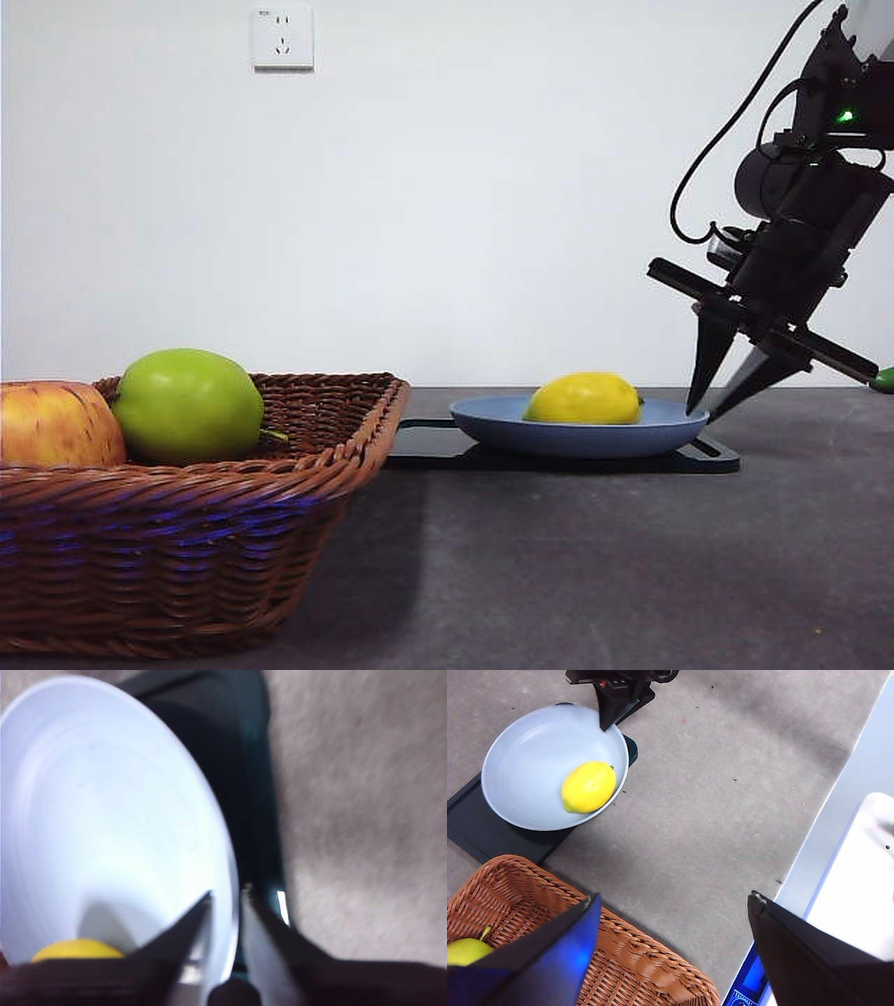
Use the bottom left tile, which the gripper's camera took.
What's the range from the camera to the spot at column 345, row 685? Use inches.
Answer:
The spot at column 345, row 685 sits about 5.0 in away.
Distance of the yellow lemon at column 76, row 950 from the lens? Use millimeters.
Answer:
Its depth is about 204 mm.
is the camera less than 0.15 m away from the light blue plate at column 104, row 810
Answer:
No
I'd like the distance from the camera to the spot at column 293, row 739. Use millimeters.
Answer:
Somewhere near 139 mm.
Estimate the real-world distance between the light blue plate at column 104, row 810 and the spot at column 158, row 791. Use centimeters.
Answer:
I'd say 4.5 cm.
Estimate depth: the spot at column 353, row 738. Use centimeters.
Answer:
12.9 cm.
